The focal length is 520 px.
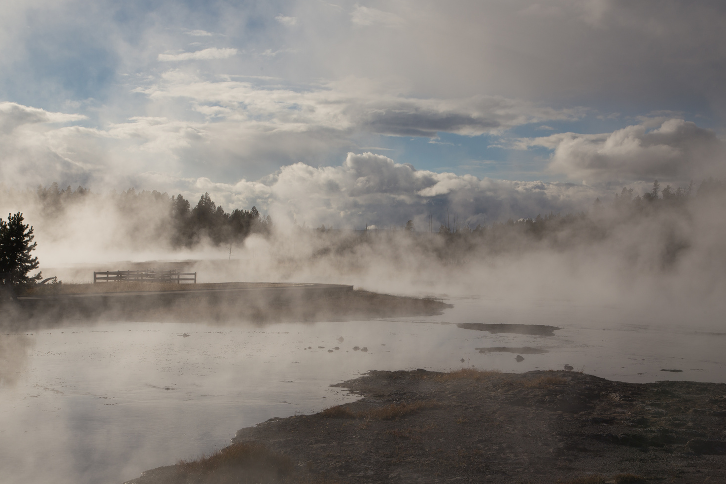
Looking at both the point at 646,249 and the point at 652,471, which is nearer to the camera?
the point at 652,471

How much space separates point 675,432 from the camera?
936 centimetres

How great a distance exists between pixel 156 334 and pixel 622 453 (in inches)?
662

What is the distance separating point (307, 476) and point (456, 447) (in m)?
2.61

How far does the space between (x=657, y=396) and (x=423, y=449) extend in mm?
6576

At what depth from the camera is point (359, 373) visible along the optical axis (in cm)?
1460

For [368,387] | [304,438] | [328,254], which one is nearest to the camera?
[304,438]

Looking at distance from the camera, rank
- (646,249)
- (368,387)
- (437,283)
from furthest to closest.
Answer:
(437,283), (646,249), (368,387)

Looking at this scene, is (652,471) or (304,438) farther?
(304,438)

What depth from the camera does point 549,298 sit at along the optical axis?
134 feet

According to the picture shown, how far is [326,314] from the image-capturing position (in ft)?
95.5

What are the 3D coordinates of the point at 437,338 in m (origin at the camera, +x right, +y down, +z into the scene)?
(3.10, 3.99, 21.70)

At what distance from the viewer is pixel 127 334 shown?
19883 millimetres

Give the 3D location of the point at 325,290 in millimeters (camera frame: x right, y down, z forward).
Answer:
(-2463, 3171, 34517)

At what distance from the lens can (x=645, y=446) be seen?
8852 mm

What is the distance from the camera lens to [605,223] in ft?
171

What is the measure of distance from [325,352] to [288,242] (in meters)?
53.1

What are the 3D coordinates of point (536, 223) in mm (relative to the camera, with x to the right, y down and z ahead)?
(25455, -2683, 76596)

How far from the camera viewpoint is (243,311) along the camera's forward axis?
27.4 meters

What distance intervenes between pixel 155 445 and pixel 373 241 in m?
62.0

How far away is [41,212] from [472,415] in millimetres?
81293

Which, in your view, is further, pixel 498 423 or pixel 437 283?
pixel 437 283

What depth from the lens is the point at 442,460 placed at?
8114 millimetres
